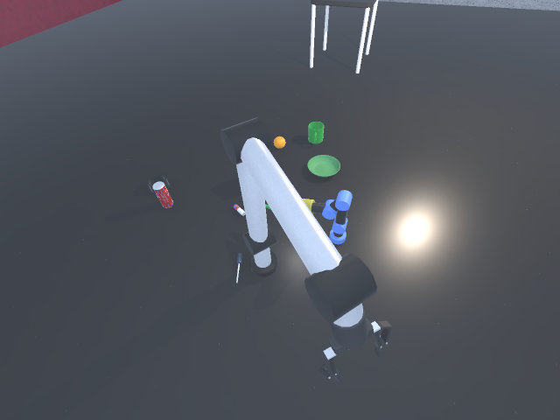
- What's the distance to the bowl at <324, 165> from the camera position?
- 1.51 meters
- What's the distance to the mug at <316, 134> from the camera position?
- 1.57 meters
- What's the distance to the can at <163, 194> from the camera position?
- 1.30 meters
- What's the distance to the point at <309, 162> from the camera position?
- 1.49 meters
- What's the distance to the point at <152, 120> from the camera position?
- 1.90 meters
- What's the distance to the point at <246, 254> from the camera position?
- 1.18 meters
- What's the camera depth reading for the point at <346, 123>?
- 1.77 meters
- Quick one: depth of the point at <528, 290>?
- 1.02 meters
